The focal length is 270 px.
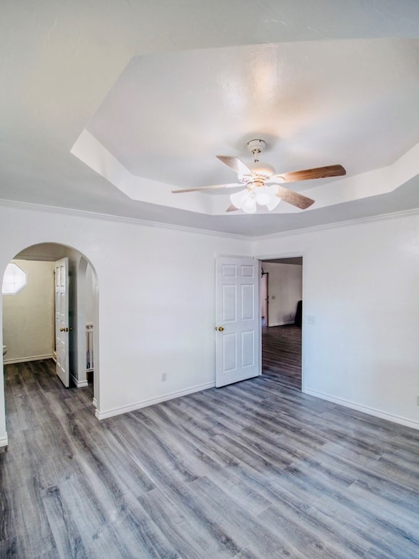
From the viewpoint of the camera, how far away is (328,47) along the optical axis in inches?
49.5

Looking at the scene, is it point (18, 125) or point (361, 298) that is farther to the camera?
point (361, 298)

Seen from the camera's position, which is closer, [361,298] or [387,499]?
[387,499]

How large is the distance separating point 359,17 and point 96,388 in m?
3.97

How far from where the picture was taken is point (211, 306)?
445cm

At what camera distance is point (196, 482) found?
2284 millimetres

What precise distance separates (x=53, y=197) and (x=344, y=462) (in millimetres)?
3762

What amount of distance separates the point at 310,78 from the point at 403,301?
2877mm

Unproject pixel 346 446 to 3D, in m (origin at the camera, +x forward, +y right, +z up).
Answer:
(2.78, 1.41, -1.72)

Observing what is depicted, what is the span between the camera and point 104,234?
11.3ft

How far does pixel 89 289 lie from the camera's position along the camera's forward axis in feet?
17.7

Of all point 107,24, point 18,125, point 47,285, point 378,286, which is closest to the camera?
point 107,24

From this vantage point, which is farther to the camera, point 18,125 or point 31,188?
point 31,188

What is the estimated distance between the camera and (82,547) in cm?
171

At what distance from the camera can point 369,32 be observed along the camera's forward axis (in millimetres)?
942

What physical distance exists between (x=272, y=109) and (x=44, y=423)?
395 centimetres

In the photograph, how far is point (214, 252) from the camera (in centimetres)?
449

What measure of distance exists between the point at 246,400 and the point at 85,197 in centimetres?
334

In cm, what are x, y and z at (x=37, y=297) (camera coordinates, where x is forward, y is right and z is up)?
(610, -380, -40)

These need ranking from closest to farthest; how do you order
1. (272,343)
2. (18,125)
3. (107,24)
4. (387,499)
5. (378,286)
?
(107,24)
(18,125)
(387,499)
(378,286)
(272,343)

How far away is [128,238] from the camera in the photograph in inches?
143

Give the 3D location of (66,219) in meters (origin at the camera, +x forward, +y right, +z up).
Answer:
(3.20, -1.66, 0.70)

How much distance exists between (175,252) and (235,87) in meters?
2.71
